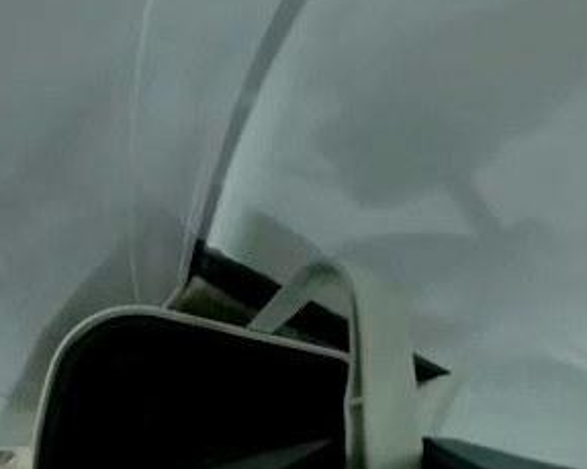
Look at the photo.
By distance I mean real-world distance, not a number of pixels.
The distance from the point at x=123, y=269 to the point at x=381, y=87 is 23.7 centimetres.
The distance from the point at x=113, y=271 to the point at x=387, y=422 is 22.0 centimetres.
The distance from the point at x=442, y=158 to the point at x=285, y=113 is 13.4 centimetres.
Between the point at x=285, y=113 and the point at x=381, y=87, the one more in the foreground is the point at x=381, y=87.
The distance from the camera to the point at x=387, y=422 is 7.7 centimetres.
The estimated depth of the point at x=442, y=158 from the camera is 22.9 centimetres.
